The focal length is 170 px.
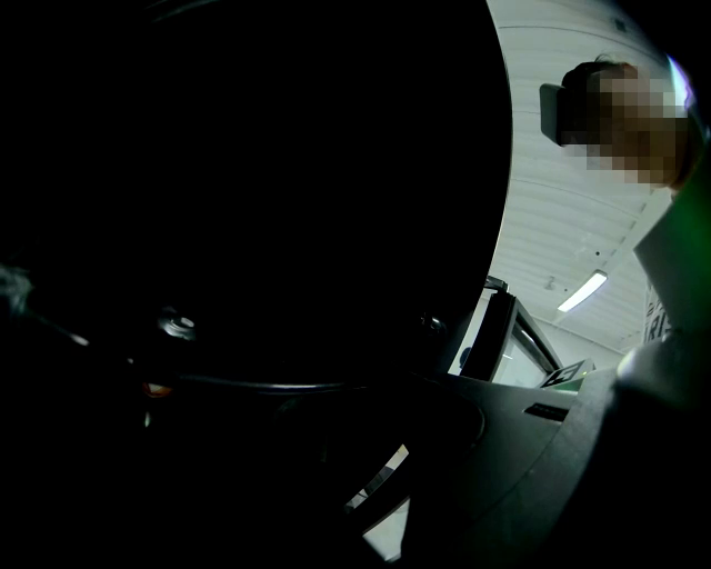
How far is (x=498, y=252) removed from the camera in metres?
2.183

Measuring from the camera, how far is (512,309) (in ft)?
0.622

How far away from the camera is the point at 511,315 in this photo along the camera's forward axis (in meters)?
0.188
